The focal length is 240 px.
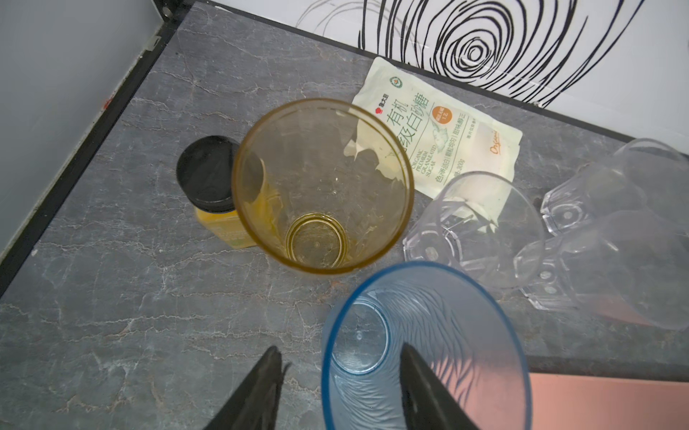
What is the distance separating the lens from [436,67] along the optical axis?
1.196 ft

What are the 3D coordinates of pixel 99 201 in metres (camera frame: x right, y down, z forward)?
(-0.228, -0.015, 0.227)

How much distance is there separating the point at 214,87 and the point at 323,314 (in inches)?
10.55

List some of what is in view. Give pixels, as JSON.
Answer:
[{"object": "blue glass", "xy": [465, 316]}]

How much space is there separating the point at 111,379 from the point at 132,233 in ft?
0.362

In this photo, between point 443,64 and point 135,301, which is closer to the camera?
point 135,301

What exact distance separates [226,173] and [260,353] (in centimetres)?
14.9

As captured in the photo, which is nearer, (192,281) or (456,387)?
(456,387)

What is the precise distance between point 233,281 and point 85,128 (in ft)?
0.886

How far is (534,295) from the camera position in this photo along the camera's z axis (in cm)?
24.8

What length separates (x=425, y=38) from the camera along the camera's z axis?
0.337m

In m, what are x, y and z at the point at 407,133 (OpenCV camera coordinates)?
(0.077, -0.094, 0.286)

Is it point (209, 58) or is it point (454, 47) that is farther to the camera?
point (454, 47)

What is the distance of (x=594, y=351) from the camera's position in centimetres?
24.8

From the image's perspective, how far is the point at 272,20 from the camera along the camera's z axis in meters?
0.352

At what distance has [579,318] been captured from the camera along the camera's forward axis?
257 mm

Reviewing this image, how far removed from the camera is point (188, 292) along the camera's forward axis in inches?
8.42

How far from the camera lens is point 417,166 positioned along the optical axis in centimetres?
27.5
